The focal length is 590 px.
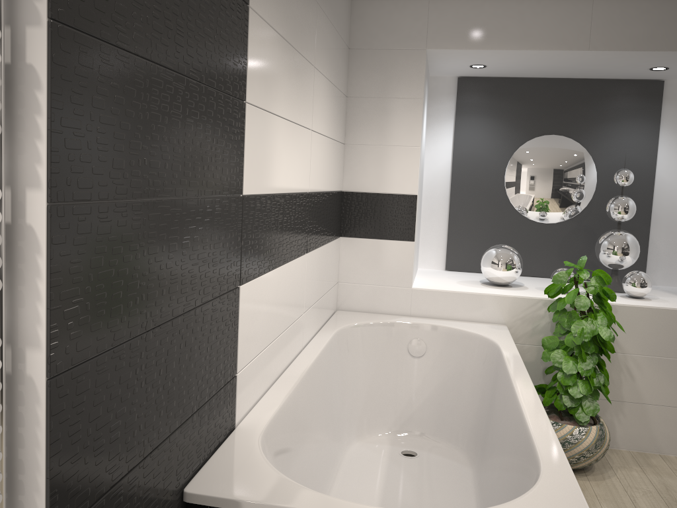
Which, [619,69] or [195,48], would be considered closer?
[195,48]

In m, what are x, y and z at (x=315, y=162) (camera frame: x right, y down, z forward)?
(-0.11, -0.34, 2.76)

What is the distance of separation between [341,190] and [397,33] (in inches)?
38.0

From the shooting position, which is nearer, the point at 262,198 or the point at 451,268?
the point at 262,198

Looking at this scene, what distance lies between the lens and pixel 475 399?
314cm

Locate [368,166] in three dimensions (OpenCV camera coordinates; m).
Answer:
(0.18, -0.41, 3.50)

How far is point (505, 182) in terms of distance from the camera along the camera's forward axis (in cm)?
416

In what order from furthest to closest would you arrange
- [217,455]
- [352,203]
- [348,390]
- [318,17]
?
[352,203], [348,390], [318,17], [217,455]

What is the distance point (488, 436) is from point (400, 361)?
0.72 metres

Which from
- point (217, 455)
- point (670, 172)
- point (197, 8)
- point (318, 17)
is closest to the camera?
point (197, 8)

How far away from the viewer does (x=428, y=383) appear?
3.35m

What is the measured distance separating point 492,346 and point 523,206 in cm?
143

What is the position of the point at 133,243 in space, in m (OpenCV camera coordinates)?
(-0.41, 0.02, 1.17)

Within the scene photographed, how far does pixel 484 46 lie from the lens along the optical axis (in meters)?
3.33

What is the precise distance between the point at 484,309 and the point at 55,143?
114 inches

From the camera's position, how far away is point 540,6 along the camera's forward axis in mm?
3263

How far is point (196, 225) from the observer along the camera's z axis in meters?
1.46

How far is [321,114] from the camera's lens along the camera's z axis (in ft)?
9.25

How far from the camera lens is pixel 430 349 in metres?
3.35

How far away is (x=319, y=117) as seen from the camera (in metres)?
2.78

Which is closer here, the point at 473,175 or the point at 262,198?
the point at 262,198

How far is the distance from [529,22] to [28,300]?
310 cm

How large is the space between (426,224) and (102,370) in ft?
11.2
